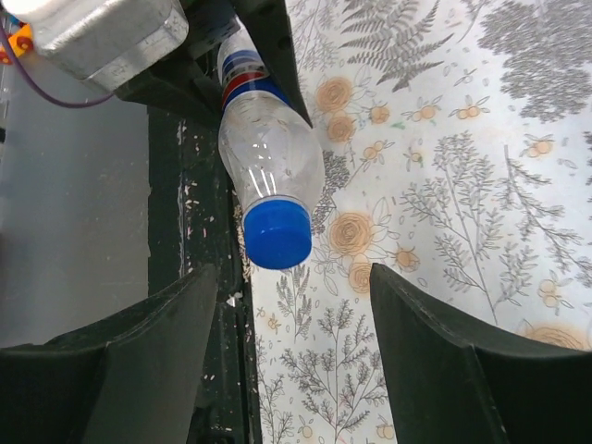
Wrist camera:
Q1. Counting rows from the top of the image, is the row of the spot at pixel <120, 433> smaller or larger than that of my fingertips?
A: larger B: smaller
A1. A: larger

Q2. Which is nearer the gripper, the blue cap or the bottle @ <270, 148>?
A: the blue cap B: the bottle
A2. A: the blue cap

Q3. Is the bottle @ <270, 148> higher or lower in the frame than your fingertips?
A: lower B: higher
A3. B: higher

